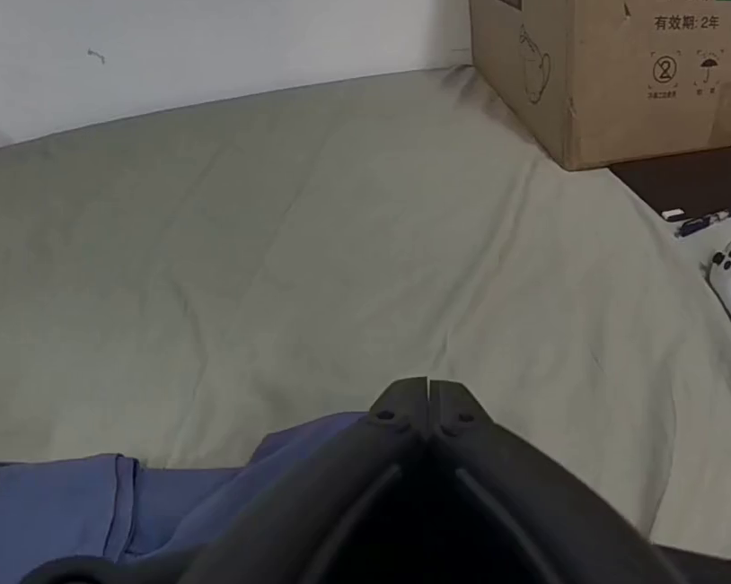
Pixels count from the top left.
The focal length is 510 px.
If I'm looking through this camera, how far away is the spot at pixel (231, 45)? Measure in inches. It's about 42.3 in away.
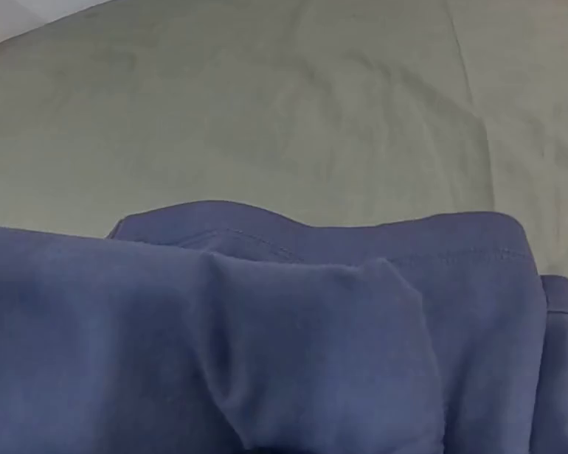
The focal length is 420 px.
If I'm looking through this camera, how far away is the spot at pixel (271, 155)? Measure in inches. It's about 9.0 in away.
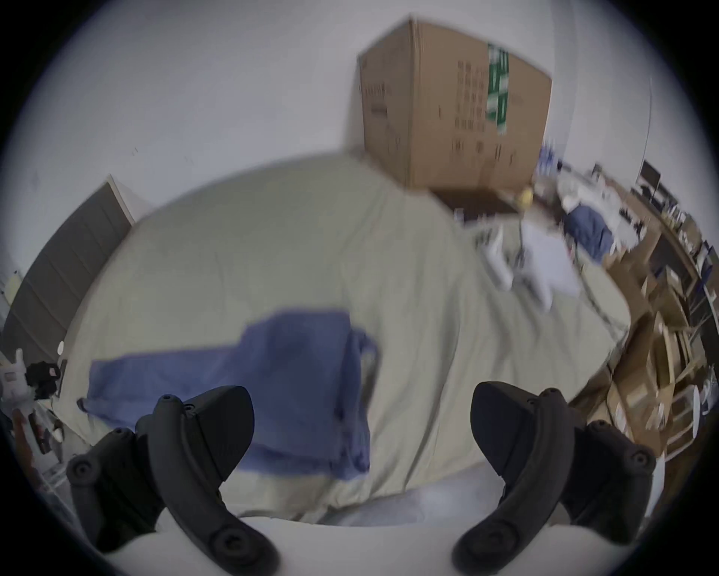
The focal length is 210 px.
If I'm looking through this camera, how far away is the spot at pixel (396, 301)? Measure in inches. It's about 13.0 in away.
